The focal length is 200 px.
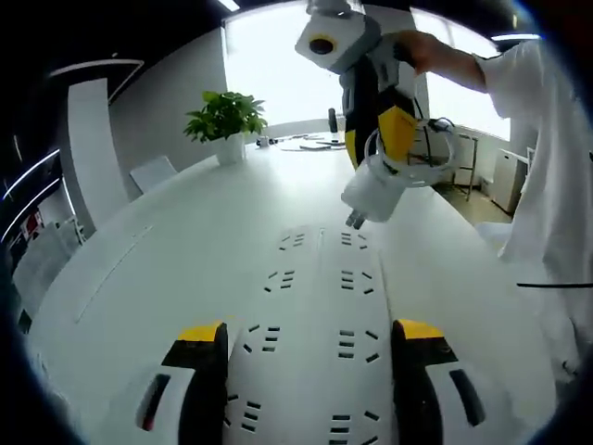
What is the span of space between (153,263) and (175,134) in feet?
8.945

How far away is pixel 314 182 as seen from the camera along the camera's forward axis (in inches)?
15.17

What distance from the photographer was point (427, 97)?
5.218 feet

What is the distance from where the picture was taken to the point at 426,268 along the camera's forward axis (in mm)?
155

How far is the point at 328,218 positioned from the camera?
257 millimetres

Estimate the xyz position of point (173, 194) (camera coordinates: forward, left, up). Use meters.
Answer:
(0.558, 0.455, 0.139)

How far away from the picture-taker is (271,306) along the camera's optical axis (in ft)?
0.385

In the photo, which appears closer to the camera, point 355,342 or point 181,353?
point 181,353

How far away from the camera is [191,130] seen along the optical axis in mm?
696

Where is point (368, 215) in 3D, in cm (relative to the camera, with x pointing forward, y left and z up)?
(14.7, -4.9, 1.5)

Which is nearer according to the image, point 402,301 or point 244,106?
point 402,301

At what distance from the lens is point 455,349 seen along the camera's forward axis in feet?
0.286

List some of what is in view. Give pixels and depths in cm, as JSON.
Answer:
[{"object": "potted plant", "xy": [226, 116], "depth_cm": 65.5}]

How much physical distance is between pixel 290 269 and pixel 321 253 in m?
0.027

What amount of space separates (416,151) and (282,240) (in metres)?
2.409

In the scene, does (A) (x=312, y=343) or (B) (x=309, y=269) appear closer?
(A) (x=312, y=343)

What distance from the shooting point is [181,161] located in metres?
2.205

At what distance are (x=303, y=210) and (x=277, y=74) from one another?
2.287 metres
